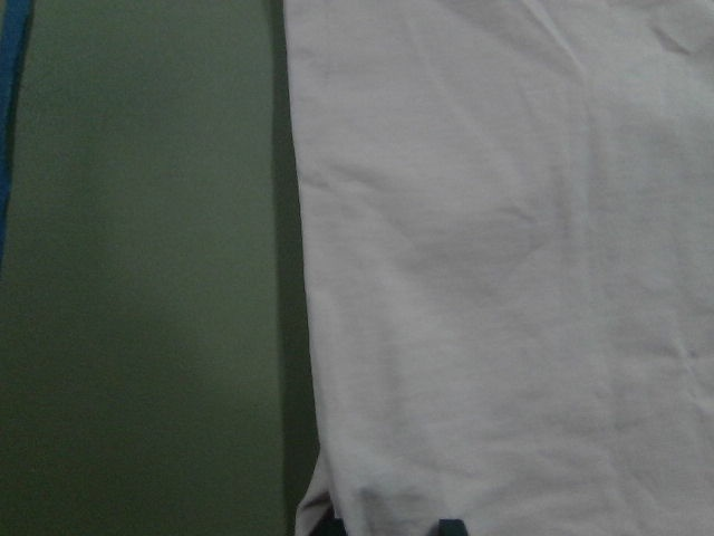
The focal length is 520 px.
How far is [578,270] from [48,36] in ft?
0.691

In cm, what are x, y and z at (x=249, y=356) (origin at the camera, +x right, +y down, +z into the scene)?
(-3.6, 2.9, 17.4)

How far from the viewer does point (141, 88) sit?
0.185 meters

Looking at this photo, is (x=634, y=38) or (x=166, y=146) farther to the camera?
(x=634, y=38)

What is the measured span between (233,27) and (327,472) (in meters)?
0.161

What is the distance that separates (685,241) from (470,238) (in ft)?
0.270

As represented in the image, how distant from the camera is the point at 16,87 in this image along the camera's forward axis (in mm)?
182

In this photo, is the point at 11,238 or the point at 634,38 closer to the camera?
the point at 11,238

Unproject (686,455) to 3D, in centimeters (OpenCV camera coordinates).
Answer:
(11.6, 6.5, 18.3)

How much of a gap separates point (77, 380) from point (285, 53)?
13.5 cm

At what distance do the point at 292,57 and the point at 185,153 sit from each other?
0.053 meters

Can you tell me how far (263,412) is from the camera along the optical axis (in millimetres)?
172

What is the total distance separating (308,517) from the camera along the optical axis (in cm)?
16.5

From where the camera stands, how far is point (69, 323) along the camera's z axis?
17.2 cm

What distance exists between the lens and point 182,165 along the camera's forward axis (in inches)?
7.19

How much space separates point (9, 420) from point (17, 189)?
77mm

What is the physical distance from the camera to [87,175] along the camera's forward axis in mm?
180

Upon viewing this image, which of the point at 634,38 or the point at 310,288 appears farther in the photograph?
the point at 634,38

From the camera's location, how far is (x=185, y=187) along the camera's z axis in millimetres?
182

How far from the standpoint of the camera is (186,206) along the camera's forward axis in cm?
18.1

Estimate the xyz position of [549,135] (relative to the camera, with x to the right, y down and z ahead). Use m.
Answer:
(0.073, -0.051, 0.196)
